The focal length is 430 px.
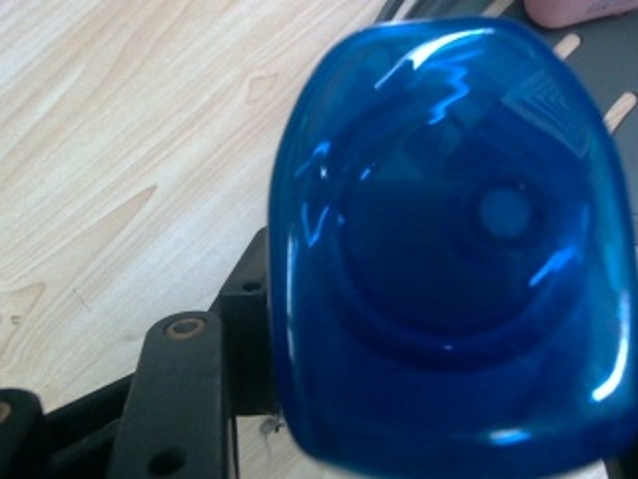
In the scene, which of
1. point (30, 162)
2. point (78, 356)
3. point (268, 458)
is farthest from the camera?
point (30, 162)

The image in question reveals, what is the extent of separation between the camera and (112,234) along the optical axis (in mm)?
224

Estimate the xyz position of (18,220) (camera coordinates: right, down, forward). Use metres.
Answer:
(-0.151, -0.010, 0.233)

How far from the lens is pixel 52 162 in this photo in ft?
0.777

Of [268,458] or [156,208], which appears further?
[156,208]

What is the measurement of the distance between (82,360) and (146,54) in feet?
0.523

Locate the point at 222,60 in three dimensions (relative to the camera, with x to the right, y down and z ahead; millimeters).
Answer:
(-50, -94, 233)

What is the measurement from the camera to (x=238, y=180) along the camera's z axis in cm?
21.9

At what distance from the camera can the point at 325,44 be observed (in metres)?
0.225

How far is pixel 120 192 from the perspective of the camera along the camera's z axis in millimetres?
228

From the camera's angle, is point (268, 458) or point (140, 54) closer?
point (268, 458)

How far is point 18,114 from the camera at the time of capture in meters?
0.245

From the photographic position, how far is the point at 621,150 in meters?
0.192

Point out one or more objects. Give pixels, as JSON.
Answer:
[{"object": "translucent blue plastic bottle", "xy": [455, 248]}]

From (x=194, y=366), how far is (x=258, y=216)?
15.2 centimetres

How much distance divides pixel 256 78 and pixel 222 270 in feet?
0.329

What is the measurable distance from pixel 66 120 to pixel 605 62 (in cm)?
27.8

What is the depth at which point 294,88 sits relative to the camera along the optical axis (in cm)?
22.4
